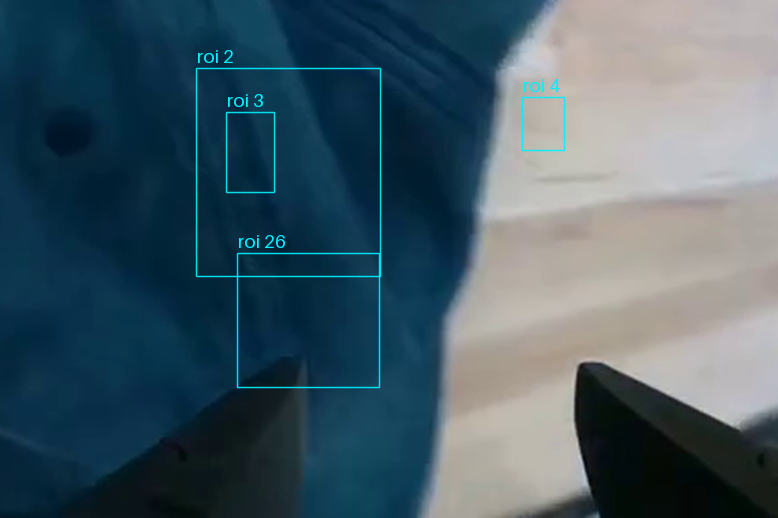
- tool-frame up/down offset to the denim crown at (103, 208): up: 1.5 cm
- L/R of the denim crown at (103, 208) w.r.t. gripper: left
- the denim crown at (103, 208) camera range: 16.5 cm
